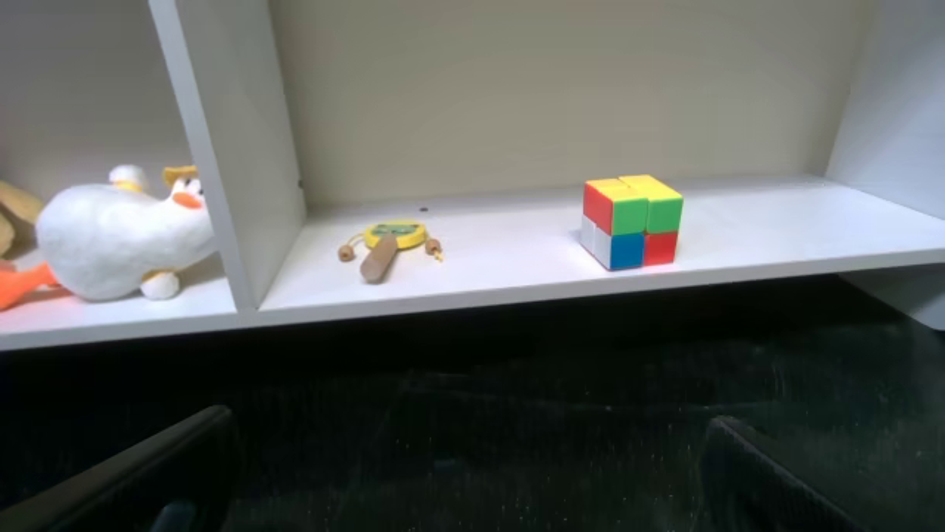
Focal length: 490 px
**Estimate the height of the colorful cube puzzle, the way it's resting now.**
50 mm.

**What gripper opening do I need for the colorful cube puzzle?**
65 mm.

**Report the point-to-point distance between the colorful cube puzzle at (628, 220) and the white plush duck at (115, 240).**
329 mm.

